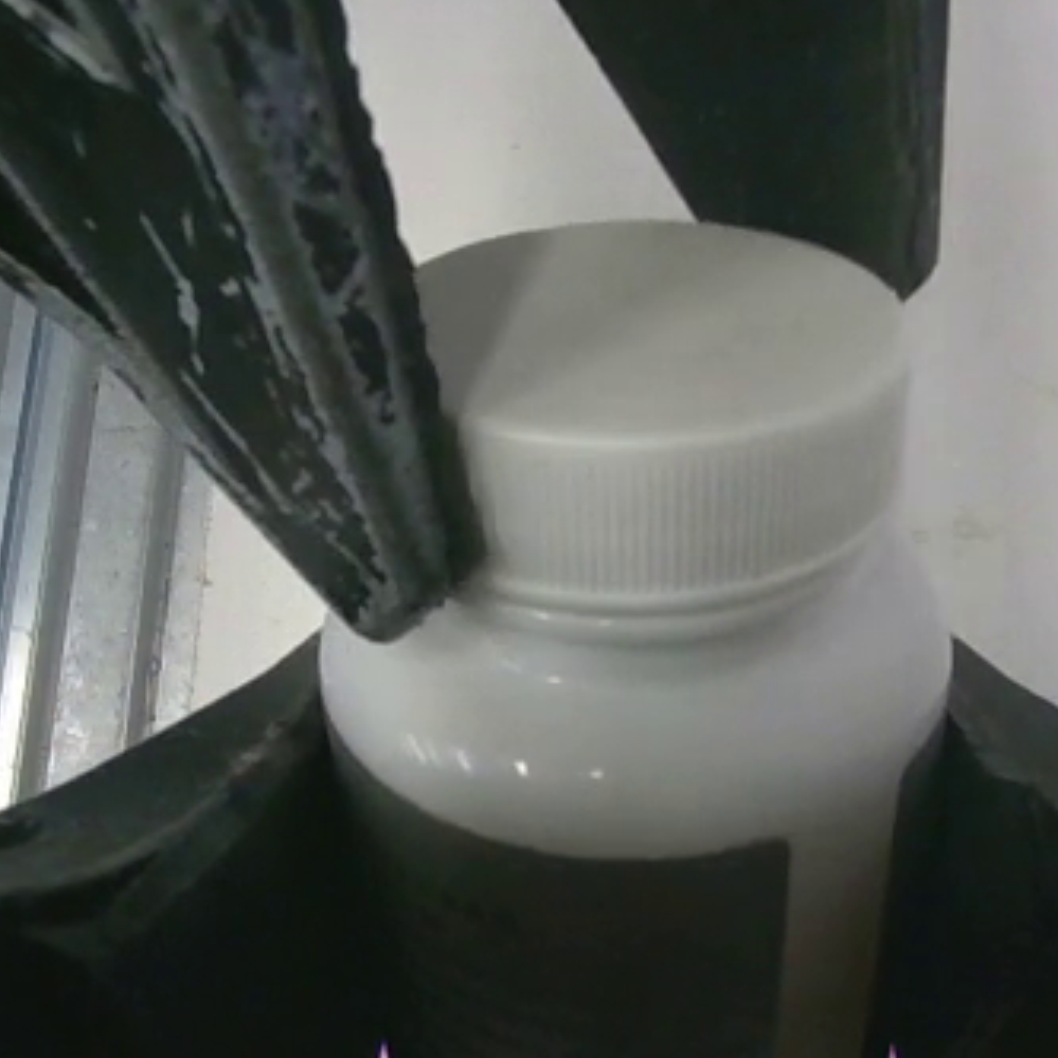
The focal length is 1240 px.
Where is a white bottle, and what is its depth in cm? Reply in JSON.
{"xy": [630, 764], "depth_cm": 8.1}
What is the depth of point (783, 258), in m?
0.094
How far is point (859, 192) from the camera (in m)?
0.100
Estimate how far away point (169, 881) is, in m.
0.072
